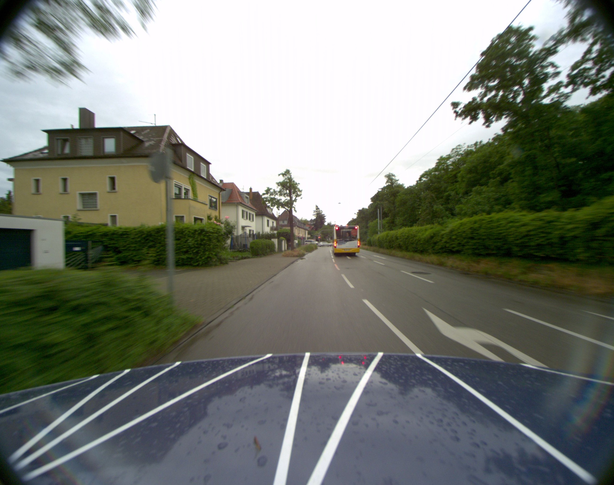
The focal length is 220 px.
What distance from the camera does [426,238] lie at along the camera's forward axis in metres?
15.0

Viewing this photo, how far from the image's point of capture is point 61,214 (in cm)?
1697

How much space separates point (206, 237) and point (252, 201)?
35733mm

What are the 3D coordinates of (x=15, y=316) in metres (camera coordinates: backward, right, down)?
(-2.19, -2.97, 0.73)

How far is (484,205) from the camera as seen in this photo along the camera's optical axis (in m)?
17.0

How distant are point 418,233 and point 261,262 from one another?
12093 mm

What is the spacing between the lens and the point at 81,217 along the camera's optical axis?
16.8 m

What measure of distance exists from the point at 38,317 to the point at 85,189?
21110 millimetres

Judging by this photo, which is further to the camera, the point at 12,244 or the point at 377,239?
the point at 377,239

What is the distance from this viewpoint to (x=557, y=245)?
22.0 feet

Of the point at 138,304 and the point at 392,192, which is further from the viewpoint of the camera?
the point at 392,192

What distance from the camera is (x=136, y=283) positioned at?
3.54m

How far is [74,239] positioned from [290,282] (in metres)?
13.7

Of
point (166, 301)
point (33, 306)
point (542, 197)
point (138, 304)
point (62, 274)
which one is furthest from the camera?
point (542, 197)

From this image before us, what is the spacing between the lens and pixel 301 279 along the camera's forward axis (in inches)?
376

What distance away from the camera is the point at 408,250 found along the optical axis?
19.8 metres

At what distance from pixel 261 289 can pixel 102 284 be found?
195 inches

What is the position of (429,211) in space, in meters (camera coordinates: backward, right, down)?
(-27.85, 15.64, -4.34)

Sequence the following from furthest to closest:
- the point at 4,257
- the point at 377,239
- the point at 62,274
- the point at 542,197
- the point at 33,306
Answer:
the point at 377,239 → the point at 542,197 → the point at 62,274 → the point at 4,257 → the point at 33,306

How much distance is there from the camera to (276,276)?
10374mm

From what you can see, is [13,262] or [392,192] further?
[392,192]

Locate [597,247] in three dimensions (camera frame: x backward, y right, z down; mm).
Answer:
(-5685, 7622, 59)

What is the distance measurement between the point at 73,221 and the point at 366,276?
73.7 ft
